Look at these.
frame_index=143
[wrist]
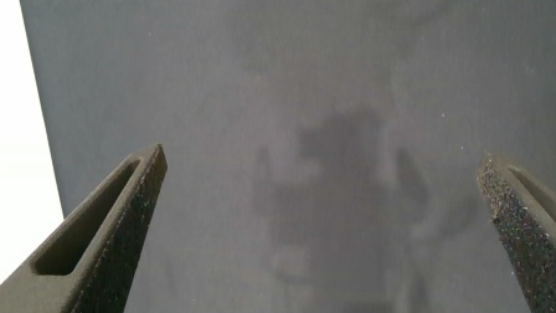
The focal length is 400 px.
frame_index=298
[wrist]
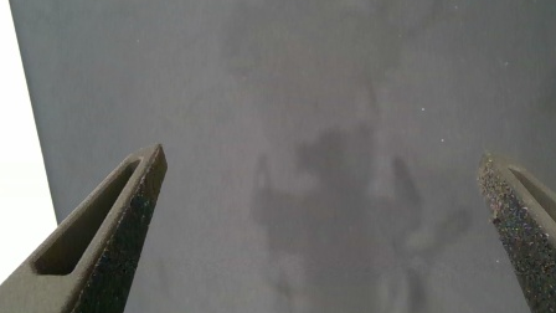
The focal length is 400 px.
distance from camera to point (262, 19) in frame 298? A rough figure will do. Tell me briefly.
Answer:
About 322 millimeters from the camera.
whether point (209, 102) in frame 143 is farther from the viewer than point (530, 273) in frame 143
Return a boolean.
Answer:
True
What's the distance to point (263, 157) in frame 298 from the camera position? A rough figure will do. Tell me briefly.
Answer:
Close to 330 millimeters.
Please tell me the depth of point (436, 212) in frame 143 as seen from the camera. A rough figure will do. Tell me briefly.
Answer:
About 305 millimeters.
